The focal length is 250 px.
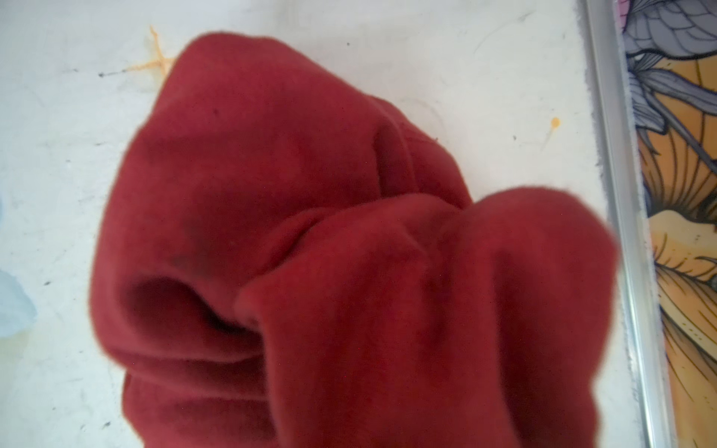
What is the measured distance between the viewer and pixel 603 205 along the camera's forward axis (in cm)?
13.6

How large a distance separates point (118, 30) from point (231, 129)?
0.11 m

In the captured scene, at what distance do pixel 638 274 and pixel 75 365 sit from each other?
0.980 feet

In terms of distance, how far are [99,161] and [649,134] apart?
324 mm

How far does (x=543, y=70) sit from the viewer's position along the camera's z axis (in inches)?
5.08

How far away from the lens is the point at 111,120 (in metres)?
0.12

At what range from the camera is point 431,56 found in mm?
125

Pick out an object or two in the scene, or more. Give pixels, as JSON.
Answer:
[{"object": "cloth", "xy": [272, 174]}]

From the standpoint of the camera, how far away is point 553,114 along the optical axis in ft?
0.43

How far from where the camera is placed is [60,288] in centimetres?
12.1

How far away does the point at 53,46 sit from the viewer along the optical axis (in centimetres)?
11.5

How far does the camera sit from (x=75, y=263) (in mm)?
120

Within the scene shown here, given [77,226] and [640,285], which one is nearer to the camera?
[77,226]

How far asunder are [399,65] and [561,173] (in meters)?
0.10

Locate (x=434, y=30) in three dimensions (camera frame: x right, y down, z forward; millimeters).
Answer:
(41, -95, 124)

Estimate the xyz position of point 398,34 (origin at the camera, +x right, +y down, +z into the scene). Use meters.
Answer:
(0.023, -0.092, 0.123)
